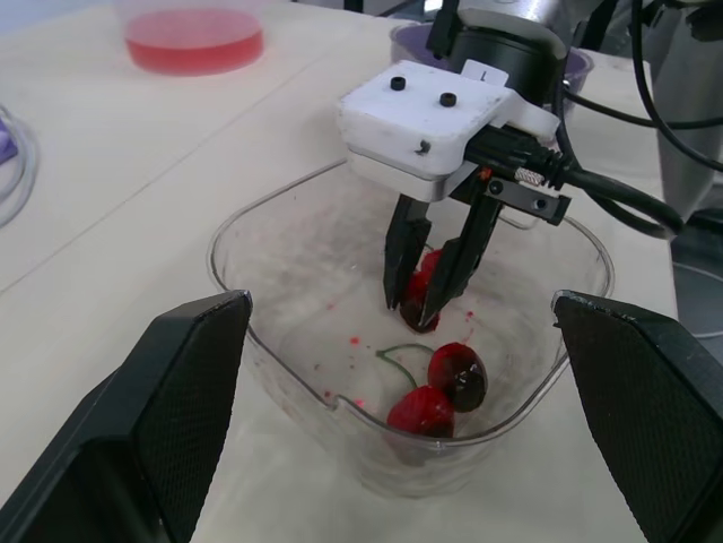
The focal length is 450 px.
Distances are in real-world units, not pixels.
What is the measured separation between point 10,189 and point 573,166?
397 millimetres

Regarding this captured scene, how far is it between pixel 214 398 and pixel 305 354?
167 millimetres

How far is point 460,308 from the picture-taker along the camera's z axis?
0.879 feet

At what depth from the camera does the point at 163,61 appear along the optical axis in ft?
1.62

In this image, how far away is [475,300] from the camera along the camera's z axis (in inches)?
10.74

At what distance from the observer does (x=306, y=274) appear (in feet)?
0.92

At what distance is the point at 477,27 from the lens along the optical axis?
18.8 centimetres

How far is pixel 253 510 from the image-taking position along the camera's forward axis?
0.19 m

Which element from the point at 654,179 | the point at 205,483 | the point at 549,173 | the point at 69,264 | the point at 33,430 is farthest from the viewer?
the point at 654,179

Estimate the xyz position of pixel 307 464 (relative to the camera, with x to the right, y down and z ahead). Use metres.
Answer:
(-0.025, 0.086, 0.199)

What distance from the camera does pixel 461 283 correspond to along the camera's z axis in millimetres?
227

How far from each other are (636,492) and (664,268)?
0.945ft

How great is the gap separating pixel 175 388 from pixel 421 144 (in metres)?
0.10

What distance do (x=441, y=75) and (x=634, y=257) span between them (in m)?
0.23

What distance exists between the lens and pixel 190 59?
0.49 meters

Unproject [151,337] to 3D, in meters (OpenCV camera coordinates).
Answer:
(-0.033, 0.010, 0.070)

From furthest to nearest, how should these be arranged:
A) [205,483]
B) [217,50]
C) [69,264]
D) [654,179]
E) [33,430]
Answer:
[217,50] → [654,179] → [69,264] → [33,430] → [205,483]

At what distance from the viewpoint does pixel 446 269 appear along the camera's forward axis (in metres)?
0.22

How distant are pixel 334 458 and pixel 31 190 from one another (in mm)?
323

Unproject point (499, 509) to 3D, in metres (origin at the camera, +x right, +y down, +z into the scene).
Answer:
(0.059, 0.102, 0.189)

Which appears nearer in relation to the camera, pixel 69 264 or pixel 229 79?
pixel 69 264

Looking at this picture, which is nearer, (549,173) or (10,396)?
(549,173)
